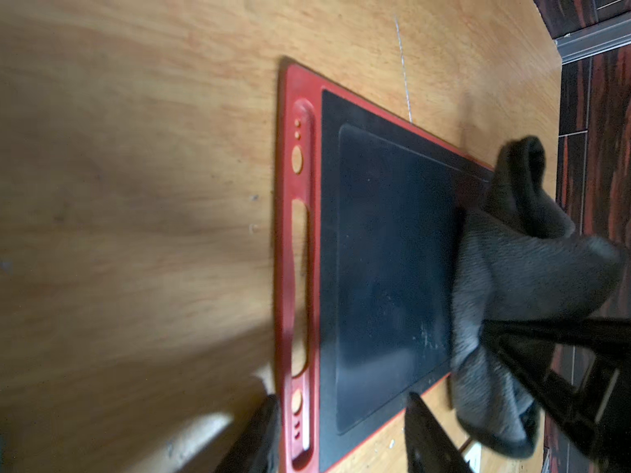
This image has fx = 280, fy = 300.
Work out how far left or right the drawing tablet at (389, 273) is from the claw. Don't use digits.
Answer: right by three centimetres
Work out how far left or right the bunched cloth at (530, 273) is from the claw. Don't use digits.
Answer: right by eleven centimetres
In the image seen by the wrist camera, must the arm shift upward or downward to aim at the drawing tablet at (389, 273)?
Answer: up
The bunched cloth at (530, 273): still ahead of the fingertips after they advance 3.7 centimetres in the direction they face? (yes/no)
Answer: yes
